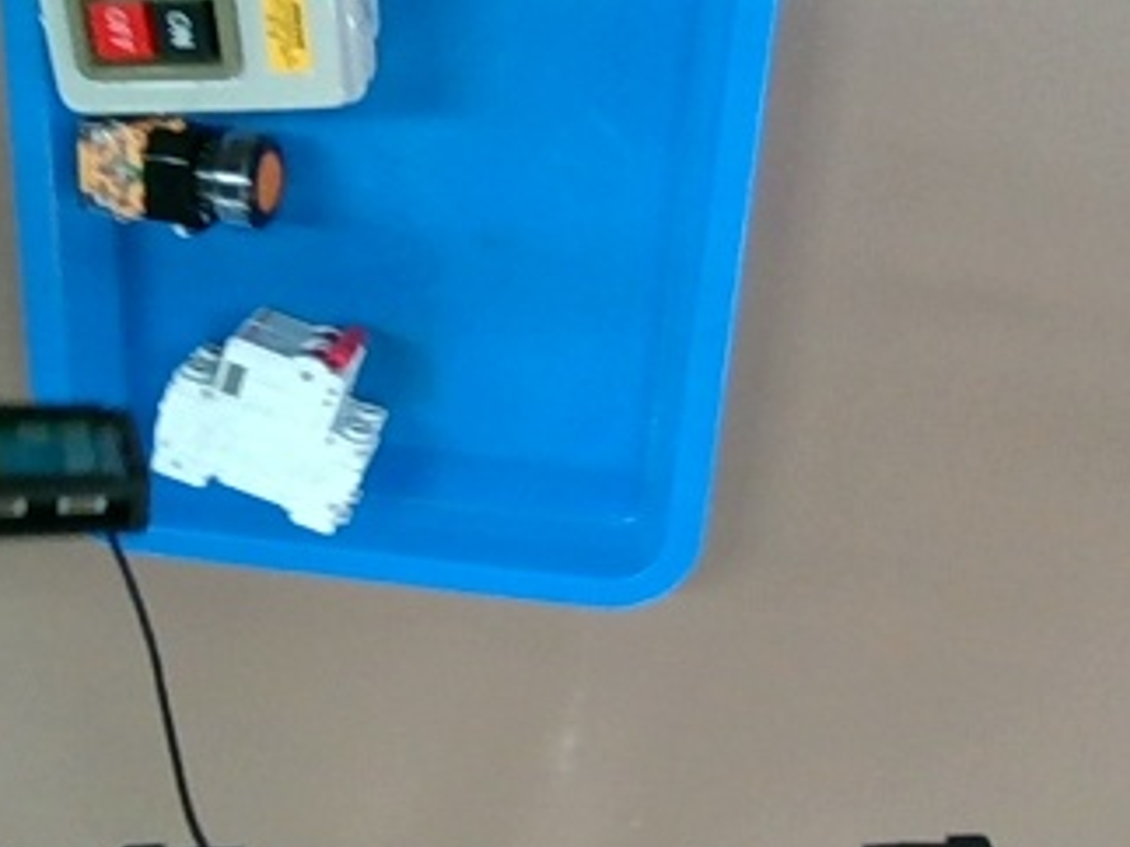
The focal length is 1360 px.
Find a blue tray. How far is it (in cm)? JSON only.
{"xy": [533, 197], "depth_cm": 51.0}
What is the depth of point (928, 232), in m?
0.507
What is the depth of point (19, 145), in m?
0.481
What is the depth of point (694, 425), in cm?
51.4
